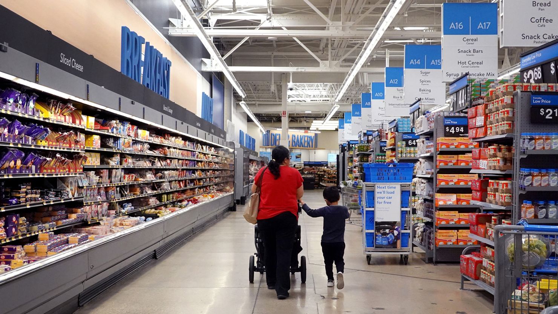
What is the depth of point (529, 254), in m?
3.375
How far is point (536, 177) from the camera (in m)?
4.379
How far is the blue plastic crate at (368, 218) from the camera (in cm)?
683.2
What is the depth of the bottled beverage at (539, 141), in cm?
440.2
